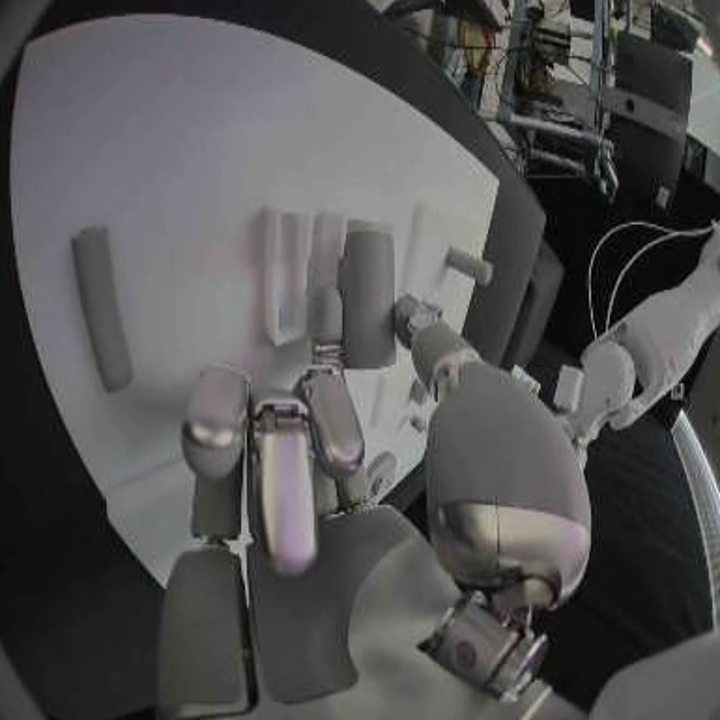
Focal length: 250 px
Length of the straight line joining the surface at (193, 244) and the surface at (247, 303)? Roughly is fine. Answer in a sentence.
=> The vector from the surface at (193, 244) to the surface at (247, 303) has a length of 4 cm.
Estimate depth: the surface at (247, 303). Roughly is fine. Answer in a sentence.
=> The surface at (247, 303) lies at roughly 12 cm from the camera.
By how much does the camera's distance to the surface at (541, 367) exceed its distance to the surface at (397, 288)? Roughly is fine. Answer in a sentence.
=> Subtracting the depth of the surface at (397, 288) from that of the surface at (541, 367) gives 212 cm.
